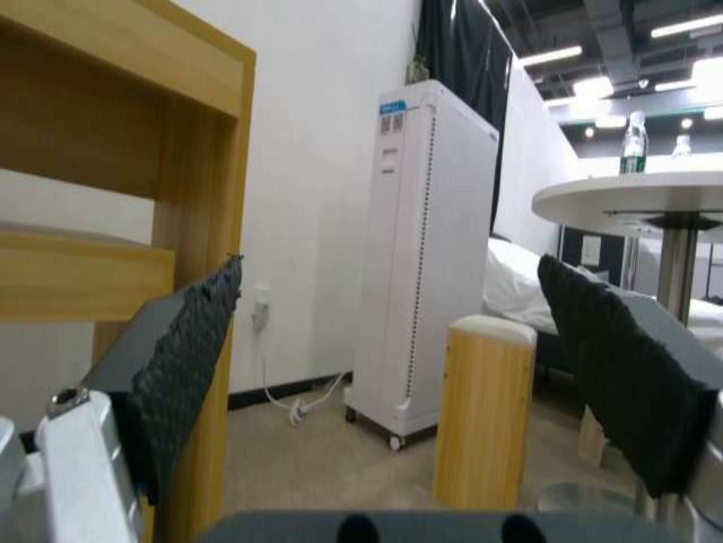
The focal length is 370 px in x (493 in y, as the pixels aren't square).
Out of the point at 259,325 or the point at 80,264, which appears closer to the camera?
the point at 80,264

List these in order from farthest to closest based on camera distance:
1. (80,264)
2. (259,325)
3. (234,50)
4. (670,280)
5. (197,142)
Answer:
(259,325) → (670,280) → (197,142) → (234,50) → (80,264)

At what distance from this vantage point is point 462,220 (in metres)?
1.399

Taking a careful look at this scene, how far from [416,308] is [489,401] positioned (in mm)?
370

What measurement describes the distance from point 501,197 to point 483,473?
246.0cm

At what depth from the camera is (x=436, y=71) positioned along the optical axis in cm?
220.1

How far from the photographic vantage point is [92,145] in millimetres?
767

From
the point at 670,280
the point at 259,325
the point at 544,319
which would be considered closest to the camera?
the point at 670,280

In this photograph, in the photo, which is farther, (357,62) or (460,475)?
(357,62)

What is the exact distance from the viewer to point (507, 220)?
10.679 feet

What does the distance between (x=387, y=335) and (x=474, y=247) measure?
456 mm

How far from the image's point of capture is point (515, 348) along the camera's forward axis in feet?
3.154

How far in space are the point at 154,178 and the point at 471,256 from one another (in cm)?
112.3

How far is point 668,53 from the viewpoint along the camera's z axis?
547.9 centimetres

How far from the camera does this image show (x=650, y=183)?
757 millimetres

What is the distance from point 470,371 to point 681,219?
60.5 cm

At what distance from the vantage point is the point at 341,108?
1798 millimetres

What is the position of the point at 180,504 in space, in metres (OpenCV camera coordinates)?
(-0.358, 0.343, 0.712)

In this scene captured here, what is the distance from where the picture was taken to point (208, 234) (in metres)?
0.713

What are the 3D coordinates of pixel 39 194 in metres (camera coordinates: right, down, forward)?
(-0.910, -0.163, 1.018)

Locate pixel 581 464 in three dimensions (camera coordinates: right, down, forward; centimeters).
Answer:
(86.2, 57.3, 143.1)

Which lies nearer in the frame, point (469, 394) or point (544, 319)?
point (469, 394)

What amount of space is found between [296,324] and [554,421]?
1368 mm
